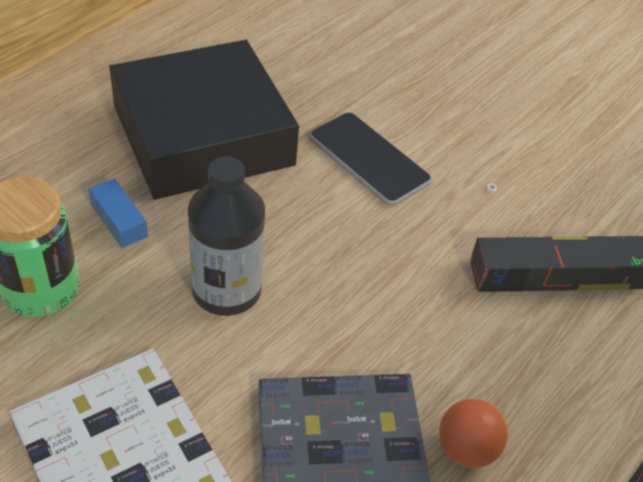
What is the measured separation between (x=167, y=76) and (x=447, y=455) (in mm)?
502

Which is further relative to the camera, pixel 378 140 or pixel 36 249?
pixel 378 140

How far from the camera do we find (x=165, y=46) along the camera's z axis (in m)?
1.09

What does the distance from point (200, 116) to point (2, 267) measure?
269 mm

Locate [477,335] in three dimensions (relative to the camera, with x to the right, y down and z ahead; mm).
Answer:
(149, 90, 833)

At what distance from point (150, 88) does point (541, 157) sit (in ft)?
1.47

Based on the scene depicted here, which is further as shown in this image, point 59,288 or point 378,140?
point 378,140

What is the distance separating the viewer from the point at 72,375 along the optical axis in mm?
768

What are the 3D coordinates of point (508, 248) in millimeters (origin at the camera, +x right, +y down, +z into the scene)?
(184, 8, 859)

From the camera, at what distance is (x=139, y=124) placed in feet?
2.96

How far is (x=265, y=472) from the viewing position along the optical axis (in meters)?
0.70

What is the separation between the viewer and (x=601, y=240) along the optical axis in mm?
877

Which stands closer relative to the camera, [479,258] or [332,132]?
[479,258]

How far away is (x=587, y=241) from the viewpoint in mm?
875

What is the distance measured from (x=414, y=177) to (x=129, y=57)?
386 millimetres

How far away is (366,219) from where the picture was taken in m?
0.92

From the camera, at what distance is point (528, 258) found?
2.799ft
